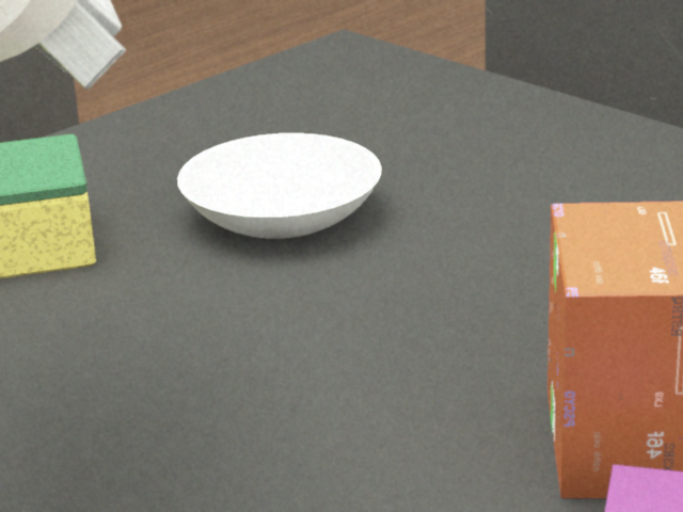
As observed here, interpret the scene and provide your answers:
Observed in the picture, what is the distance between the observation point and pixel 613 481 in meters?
0.487

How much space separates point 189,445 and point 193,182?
0.625ft

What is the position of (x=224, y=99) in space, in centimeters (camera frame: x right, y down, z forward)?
(-6.3, -8.5, 86.1)

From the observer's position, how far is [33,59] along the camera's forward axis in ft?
3.905

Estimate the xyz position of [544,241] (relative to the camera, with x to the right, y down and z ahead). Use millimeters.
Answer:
(88, -6, 692)

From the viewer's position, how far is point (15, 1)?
0.401 m

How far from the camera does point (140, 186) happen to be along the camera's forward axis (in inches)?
30.06

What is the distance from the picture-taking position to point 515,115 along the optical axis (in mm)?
823

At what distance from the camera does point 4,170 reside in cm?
68.6

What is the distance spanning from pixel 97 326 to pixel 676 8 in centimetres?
46.5

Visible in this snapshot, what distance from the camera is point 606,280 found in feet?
1.626

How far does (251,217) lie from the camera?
2.218 ft

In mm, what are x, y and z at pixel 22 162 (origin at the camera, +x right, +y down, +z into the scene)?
(-139, -41, 692)

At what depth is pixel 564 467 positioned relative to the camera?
1.697 ft

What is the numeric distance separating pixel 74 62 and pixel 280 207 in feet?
0.900
